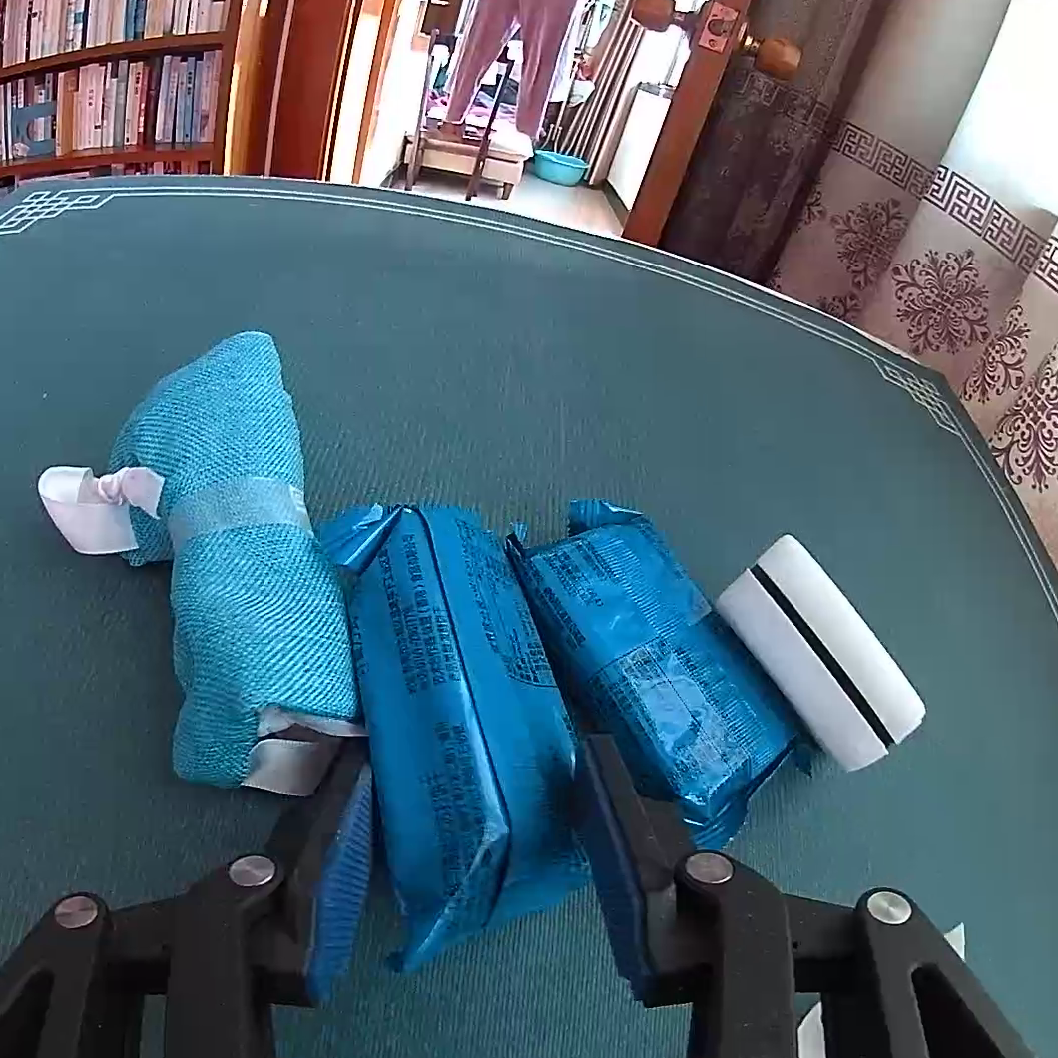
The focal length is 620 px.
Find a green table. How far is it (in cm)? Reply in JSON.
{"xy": [582, 361], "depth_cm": 25.2}
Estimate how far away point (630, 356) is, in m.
0.27
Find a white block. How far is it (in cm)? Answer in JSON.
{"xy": [821, 651], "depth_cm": 13.4}
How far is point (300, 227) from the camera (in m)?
0.28
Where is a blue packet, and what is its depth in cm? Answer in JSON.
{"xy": [452, 691], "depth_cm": 10.7}
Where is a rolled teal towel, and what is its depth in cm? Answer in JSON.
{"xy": [243, 571], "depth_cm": 11.6}
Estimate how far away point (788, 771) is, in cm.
15.8
